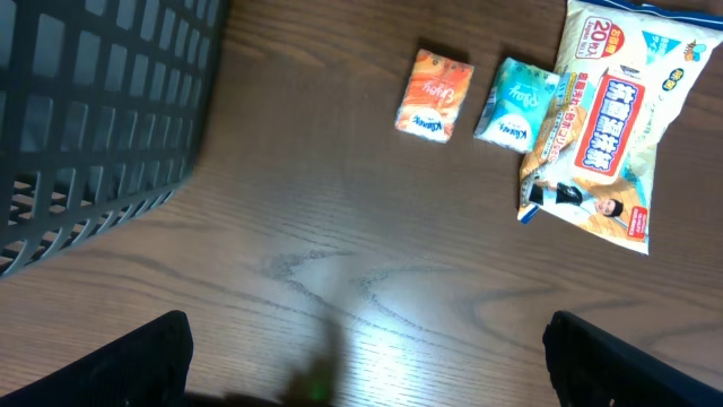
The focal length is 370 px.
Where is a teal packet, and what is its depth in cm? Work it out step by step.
Position in the image: (525, 85)
Edge pixels: (502, 145), (532, 65)
Size in pixels = sqrt((532 - 502)**2 + (145 - 65)**2) = 85 px
True size ~ 7.4 cm
Depth = focal length * true size / size in pixels = 370 * 7.4 / 85 = 32.2 cm
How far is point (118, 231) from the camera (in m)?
0.40
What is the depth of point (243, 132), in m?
0.38
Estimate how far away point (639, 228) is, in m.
0.33
